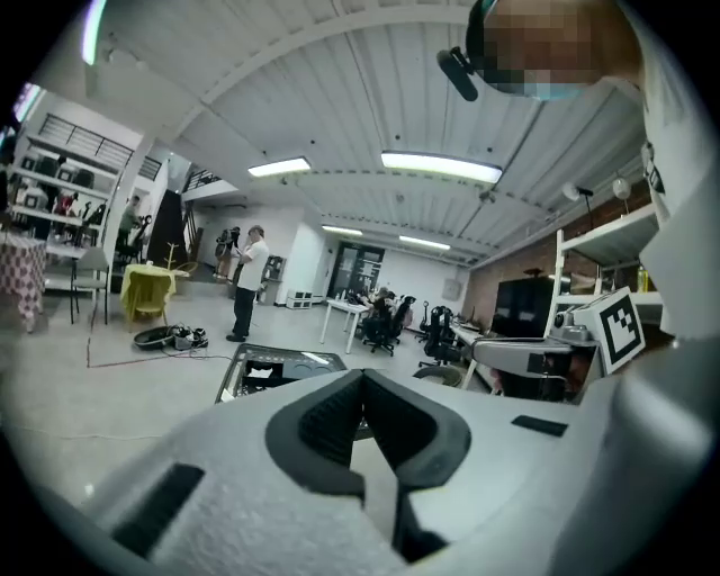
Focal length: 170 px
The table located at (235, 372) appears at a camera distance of 61 centimetres.
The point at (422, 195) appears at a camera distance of 265 centimetres.
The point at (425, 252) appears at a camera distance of 490 centimetres.
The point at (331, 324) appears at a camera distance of 409 centimetres.
